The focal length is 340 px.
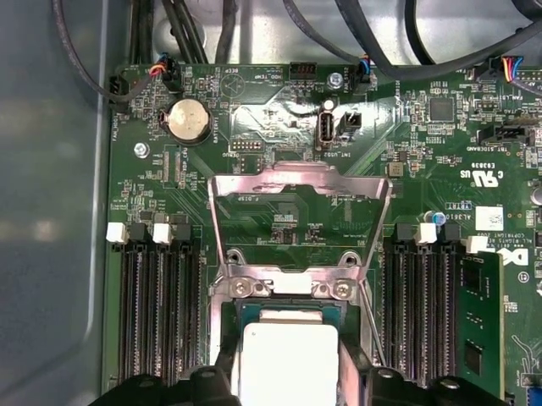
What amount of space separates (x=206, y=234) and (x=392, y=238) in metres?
0.086

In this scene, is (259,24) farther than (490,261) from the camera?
Yes

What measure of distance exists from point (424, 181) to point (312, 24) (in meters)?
0.102

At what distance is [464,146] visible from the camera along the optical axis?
0.529 feet

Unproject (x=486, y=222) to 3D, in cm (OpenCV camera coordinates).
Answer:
(10.4, 0.8, 15.9)

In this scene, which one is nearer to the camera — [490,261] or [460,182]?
[490,261]

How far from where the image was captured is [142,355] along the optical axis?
15.8 cm

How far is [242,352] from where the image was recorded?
14.5cm

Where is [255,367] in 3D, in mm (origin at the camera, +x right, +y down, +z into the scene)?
(-6, 72, 150)

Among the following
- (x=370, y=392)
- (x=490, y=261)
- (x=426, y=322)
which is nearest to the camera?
(x=370, y=392)

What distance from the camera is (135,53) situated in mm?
180

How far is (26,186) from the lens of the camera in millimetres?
115

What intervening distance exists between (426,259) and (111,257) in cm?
14.8

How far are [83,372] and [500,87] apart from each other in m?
0.237

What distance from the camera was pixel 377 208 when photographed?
0.527 feet

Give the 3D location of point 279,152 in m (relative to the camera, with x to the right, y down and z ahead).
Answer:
(0.005, -0.026, 0.163)

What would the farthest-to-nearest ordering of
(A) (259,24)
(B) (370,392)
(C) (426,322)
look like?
(A) (259,24), (C) (426,322), (B) (370,392)

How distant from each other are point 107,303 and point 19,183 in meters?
0.072

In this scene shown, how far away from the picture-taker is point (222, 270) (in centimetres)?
15.5

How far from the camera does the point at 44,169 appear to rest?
0.405ft

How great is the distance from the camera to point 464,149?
0.161 meters
